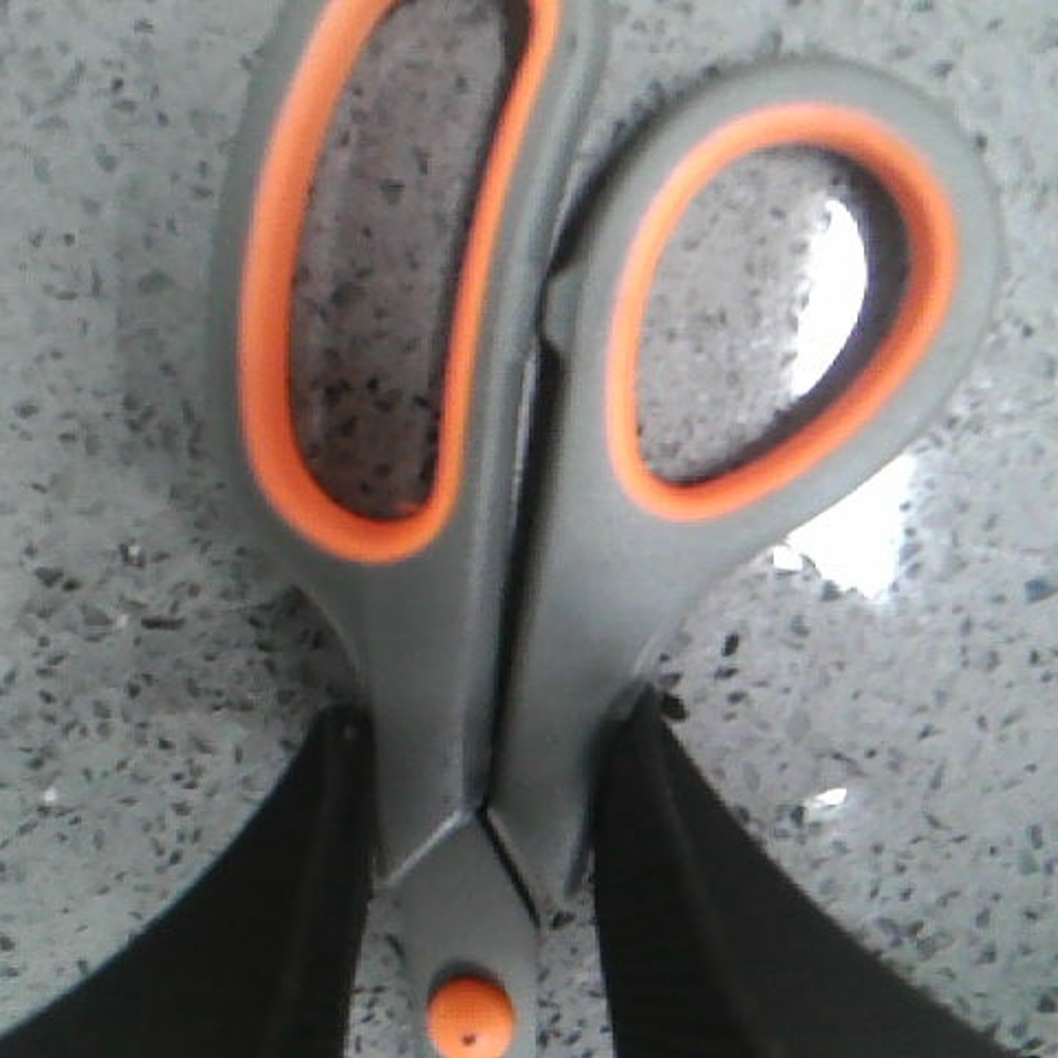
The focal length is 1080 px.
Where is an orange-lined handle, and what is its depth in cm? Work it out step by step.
Location: (843, 131)
Edge pixels: (624, 488), (898, 135)
Apparent size = sqrt((898 - 624)^2 + (488 - 135)^2) = 447 px
Real size ≈ 4.4 cm
Depth = focal length * real size / apparent size = 1080 * 4.4 / 447 = 10.6 cm
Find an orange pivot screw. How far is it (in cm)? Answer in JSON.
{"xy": [472, 1019], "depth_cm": 12.2}
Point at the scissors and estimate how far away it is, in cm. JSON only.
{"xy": [505, 754], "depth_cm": 11.5}
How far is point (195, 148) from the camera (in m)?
0.12
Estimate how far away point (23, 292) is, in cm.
12.7
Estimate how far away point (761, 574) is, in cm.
12.4
